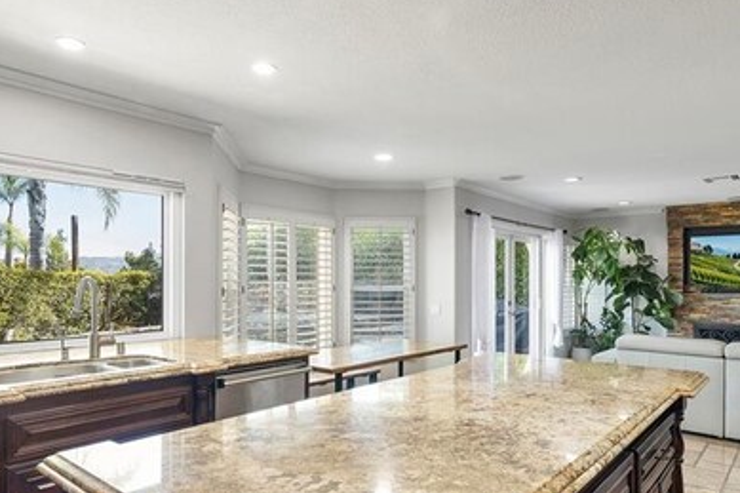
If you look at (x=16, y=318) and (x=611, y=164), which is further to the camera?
(x=611, y=164)

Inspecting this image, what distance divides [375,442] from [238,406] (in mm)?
1596

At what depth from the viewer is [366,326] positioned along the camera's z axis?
19.6 ft

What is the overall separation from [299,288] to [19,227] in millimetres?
2825

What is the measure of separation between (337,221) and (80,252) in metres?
3.12

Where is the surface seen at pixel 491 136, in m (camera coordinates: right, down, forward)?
(0.92, -0.83, 4.18)

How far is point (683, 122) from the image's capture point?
3.83 m

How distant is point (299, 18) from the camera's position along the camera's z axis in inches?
91.3

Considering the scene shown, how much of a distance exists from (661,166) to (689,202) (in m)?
3.04

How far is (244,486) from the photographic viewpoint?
993 mm

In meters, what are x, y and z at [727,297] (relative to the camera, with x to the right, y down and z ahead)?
(5.06, 0.75, 7.63)

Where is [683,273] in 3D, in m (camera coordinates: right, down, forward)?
(4.64, 0.42, 7.99)

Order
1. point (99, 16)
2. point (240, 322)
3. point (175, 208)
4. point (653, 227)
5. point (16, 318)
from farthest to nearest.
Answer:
point (653, 227) → point (240, 322) → point (175, 208) → point (16, 318) → point (99, 16)

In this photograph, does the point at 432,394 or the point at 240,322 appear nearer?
the point at 432,394

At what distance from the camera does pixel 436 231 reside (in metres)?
5.98

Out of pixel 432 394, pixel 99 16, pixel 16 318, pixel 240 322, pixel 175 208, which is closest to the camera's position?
pixel 432 394

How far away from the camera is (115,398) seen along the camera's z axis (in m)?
2.21

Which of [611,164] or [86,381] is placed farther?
[611,164]

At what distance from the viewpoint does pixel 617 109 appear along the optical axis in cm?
353

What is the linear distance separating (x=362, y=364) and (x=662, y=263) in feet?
21.9

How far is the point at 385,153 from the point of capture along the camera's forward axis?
4.66m

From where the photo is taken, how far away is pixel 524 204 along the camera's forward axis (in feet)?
24.9

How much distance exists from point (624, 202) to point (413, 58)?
611 cm
